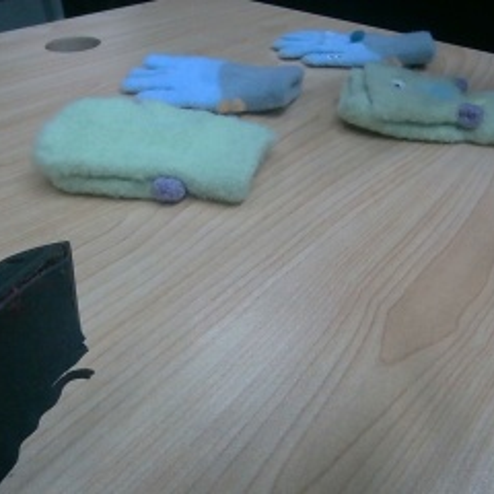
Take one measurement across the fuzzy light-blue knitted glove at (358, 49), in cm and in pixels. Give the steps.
Real size ≈ 13.1 cm
Endpoints: (276, 49), (435, 49)
Apparent size = 435 - 276 = 159 px
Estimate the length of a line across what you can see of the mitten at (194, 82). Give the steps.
Real size ≈ 13.0 cm
Endpoints: (127, 76), (299, 93)
Apparent size = √((299 - 127)² + (93 - 76)²) = 173 px
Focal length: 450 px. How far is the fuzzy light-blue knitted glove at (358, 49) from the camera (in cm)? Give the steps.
Distance from the camera = focal length · real size / apparent size = 450 · 13.1 / 159 = 37.1 cm
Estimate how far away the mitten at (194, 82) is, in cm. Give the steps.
Distance from the camera = focal length · real size / apparent size = 450 · 13.0 / 173 = 33.8 cm
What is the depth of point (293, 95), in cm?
30.6
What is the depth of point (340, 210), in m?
0.218
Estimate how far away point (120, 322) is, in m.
0.162
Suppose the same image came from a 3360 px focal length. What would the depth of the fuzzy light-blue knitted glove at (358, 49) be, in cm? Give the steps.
Distance from the camera = focal length · real size / apparent size = 3360 · 13.1 / 159 = 276.8 cm
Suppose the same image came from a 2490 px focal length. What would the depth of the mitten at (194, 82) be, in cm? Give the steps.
Distance from the camera = focal length · real size / apparent size = 2490 · 13.0 / 173 = 187.1 cm
